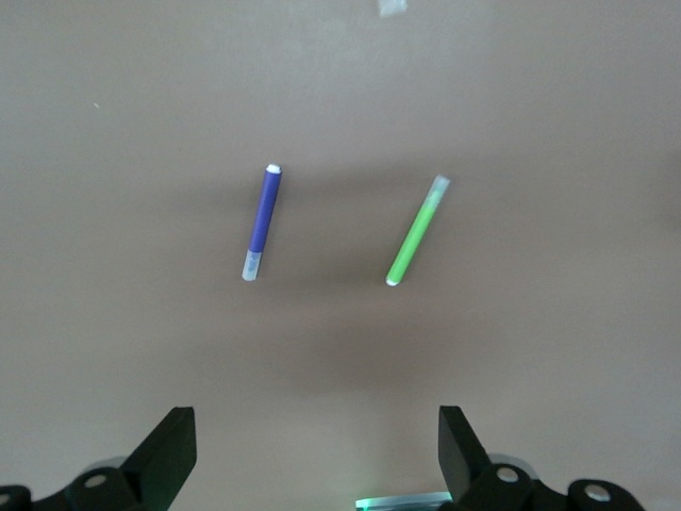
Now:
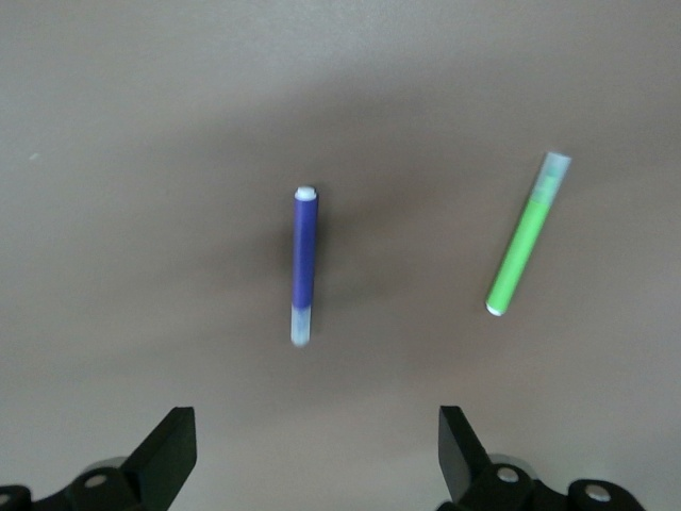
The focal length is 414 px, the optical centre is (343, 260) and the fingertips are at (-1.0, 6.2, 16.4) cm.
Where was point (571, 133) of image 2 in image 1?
[454, 165]
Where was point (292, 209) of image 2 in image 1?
[262, 177]
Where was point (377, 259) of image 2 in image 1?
[315, 227]
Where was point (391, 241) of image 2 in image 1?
[326, 216]
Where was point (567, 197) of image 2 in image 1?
[448, 208]
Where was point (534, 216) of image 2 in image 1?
[423, 217]
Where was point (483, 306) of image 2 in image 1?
[385, 276]
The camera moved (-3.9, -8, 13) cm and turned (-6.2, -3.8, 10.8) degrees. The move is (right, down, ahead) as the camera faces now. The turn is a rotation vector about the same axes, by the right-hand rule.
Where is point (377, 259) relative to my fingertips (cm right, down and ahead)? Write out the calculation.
Match in image 1: (315, 227)
Lens distortion: small
Without the rotation = (315, 227) rotated by (6.2, 3.8, -10.8) degrees = (332, 185)
Disparity in y = 185 - 259 = -74 px
Pixels from centre = 185 - 260 = -75 px
Depth = (focal length · move down - pixels from centre · move ahead) / disparity = (414 · (-8) - (-75) · 13) / (-74) = (-3312 - (-975)) / (-74) = -2337 / (-74) = 31.6 cm
Right of the camera = (x - centre x) · depth / focal length = (377 - 343) · 31.6 / 414 = 2.6 cm
Down from the camera = (y - centre y) · depth / focal length = (259 - 260) · 31.6 / 414 = -0.1 cm
From the fingertips = (right, down, depth) - fingertips = (2.6, -0.1, 31.6) - (-1.0, 6.2, 16.4) = (3.6, -6.3, 15.2) cm
Between the fingers? no
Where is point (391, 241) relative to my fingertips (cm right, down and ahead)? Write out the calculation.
Match in image 1: (326, 216)
Lens distortion: small
Without the rotation = (326, 216) rotated by (6.2, 3.8, -10.8) degrees = (341, 172)
Disparity in y = 172 - 241 = -69 px
Pixels from centre = 172 - 260 = -88 px
Depth = (focal length · move down - pixels from centre · move ahead) / disparity = (414 · (-8) - (-88) · 13) / (-69) = (-3312 - (-1144)) / (-69) = -2168 / (-69) = 31.4 cm
Right of the camera = (x - centre x) · depth / focal length = (391 - 343) · 31.4 / 414 = 3.6 cm
Down from the camera = (y - centre y) · depth / focal length = (241 - 260) · 31.4 / 414 = -1.4 cm
From the fingertips = (right, down, depth) - fingertips = (3.6, -1.4, 31.4) - (-1.0, 6.2, 16.4) = (4.6, -7.6, 15.0) cm
Between the fingers? no
